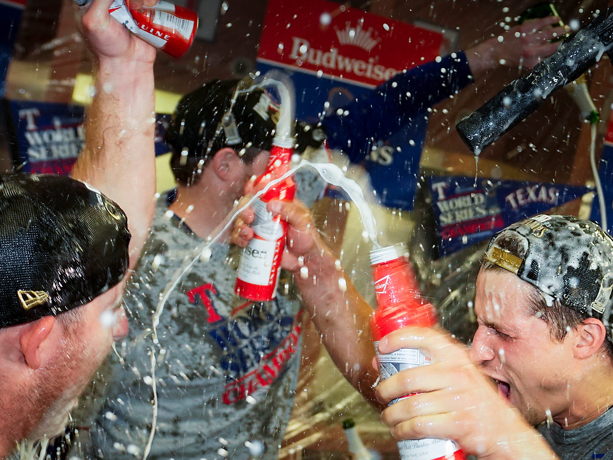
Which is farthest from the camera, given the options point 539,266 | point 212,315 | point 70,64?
point 70,64

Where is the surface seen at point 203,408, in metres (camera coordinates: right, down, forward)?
(-0.33, 0.57, 1.93)

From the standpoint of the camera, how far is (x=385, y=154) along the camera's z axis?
3.84 metres

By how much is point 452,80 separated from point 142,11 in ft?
4.18

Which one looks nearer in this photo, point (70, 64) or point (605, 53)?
point (605, 53)

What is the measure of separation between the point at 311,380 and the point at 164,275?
1.78 meters

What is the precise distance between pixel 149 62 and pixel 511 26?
2767 millimetres

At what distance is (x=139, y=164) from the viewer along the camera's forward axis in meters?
1.62

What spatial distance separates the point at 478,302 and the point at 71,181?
42.0 inches

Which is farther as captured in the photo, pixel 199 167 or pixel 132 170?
pixel 199 167

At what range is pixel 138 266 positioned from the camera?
1.91 m

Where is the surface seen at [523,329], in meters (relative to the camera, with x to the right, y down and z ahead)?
(0.54, 0.25, 1.49)

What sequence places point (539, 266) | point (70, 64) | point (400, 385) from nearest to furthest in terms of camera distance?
point (400, 385) → point (539, 266) → point (70, 64)

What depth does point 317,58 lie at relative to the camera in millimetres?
3699

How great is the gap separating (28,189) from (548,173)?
393 centimetres

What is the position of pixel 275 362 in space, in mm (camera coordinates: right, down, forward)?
(-104, 450, 2045)

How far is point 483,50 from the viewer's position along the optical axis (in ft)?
7.60

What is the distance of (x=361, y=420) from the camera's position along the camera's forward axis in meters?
3.52

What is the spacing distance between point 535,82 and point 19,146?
111 inches

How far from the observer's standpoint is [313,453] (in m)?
3.16

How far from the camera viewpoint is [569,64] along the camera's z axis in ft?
3.75

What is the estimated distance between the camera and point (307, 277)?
1996 millimetres

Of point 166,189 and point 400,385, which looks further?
point 166,189
